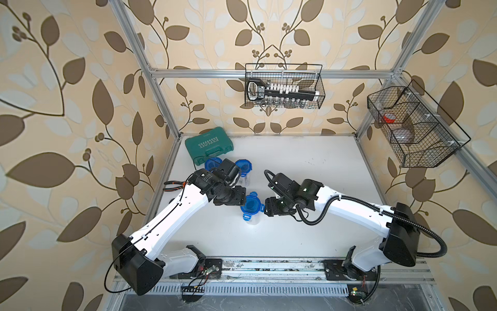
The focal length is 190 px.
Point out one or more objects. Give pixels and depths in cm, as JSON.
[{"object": "black socket wrench set", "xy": [270, 94], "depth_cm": 87.3}, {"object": "aluminium frame", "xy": [154, 76], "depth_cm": 95.2}, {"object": "red tape roll", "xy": [389, 118], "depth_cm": 82.7}, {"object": "green plastic tool case", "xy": [215, 142], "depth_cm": 113.2}]
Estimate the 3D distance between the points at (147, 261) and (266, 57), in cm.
88.3
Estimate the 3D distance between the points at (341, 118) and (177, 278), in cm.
116.9
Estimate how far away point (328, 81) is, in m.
0.98
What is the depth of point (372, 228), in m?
0.46
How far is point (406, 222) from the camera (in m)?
0.41
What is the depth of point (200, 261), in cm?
66.2
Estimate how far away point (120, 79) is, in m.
0.78
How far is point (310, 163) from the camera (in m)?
1.10
